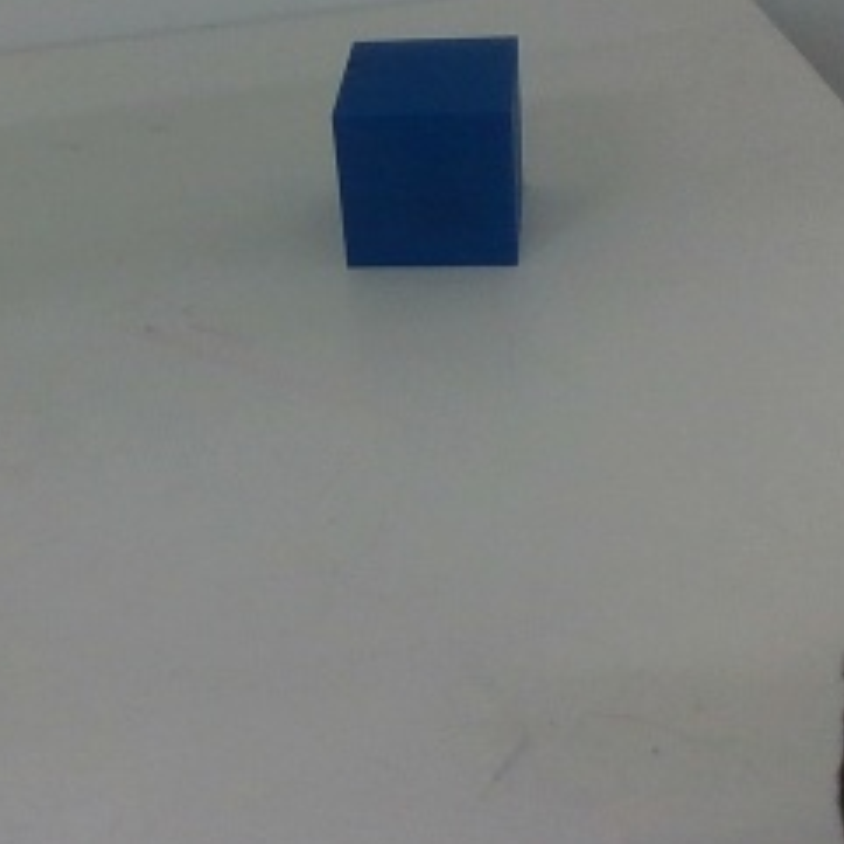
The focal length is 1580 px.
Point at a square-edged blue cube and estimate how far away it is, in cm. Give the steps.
Position in the image: (429, 92)
Edge pixels: (427, 40), (427, 264)
Size in pixels = 264 - 40 = 224 px
Physical size ~ 6.6 cm
Distance from the camera = focal length * physical size / size in pixels = 1580 * 6.6 / 224 = 46.6 cm
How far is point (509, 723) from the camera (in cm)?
30.4
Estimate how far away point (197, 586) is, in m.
0.348
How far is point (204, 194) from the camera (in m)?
0.512
